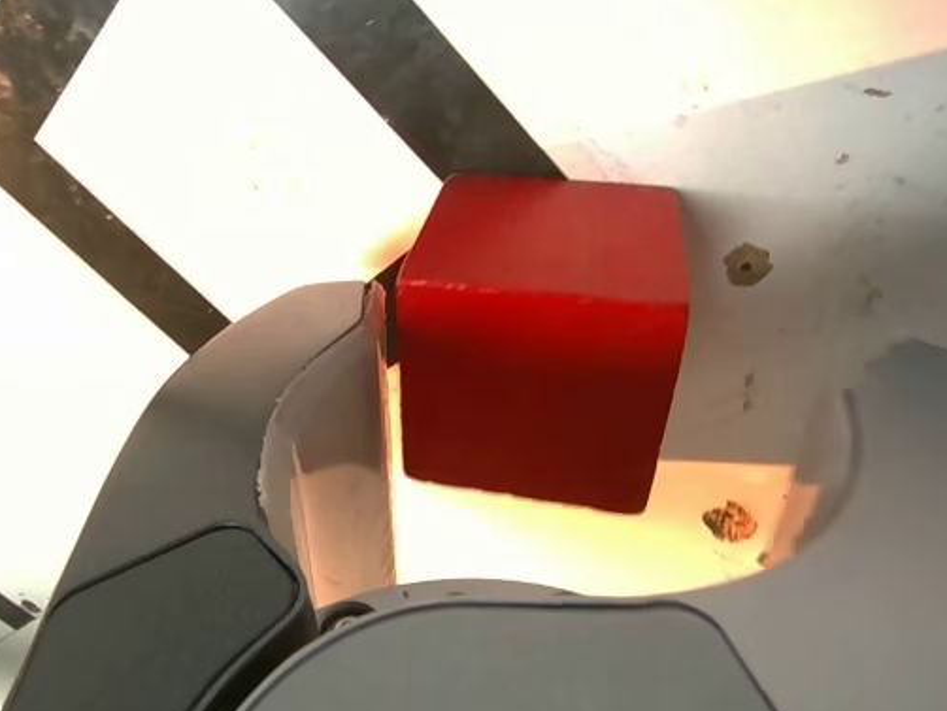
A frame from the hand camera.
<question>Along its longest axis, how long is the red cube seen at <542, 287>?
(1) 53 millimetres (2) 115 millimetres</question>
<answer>(1) 53 millimetres</answer>
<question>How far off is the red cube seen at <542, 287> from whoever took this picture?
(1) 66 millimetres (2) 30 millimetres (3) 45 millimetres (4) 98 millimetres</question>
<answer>(4) 98 millimetres</answer>
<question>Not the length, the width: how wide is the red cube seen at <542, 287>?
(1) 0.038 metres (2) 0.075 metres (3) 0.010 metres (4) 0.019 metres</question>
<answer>(1) 0.038 metres</answer>
